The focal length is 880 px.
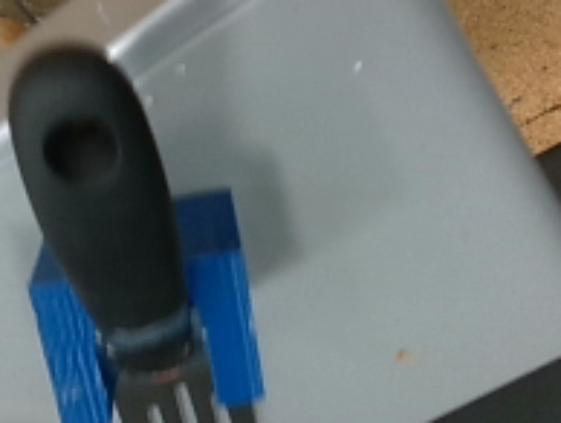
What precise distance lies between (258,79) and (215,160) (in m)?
0.03

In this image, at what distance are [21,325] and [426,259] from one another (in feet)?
0.40

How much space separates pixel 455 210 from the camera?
257 mm

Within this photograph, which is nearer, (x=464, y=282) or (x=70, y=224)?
(x=70, y=224)

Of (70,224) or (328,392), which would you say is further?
(328,392)

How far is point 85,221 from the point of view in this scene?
158 mm

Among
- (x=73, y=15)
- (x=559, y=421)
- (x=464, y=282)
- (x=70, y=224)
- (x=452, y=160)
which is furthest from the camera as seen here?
(x=559, y=421)

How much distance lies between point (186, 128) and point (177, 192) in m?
0.02

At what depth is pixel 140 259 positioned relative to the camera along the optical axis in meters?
0.17

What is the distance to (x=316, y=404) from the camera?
0.30m

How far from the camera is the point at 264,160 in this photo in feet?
0.76

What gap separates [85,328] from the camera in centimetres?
20.2

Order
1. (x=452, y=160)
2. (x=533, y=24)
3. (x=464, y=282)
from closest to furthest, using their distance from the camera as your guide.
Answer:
(x=452, y=160)
(x=464, y=282)
(x=533, y=24)

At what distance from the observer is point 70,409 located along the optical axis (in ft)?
0.69

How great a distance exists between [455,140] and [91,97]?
12.5 cm

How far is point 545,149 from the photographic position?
0.57m

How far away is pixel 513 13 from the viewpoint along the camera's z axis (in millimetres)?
505

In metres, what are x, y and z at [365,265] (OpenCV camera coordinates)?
(0.025, 0.016, 0.264)

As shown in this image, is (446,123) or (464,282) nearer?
(446,123)

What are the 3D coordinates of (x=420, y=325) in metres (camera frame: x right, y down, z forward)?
(0.045, 0.036, 0.286)

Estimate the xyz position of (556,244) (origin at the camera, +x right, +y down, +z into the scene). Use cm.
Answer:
(8.4, 1.0, 27.8)
